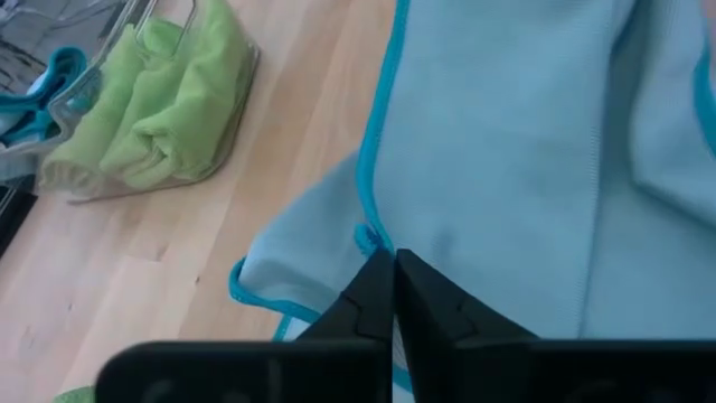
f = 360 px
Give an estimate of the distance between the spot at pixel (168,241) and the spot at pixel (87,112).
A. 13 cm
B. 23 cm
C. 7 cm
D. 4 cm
A
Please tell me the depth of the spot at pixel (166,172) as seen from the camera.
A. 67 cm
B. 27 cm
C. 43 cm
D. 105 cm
B
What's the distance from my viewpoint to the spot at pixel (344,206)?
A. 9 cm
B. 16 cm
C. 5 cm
B
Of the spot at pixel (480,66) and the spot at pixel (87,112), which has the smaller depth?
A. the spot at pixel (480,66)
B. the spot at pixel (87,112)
A
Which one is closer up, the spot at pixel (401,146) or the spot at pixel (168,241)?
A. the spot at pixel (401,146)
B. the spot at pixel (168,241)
A
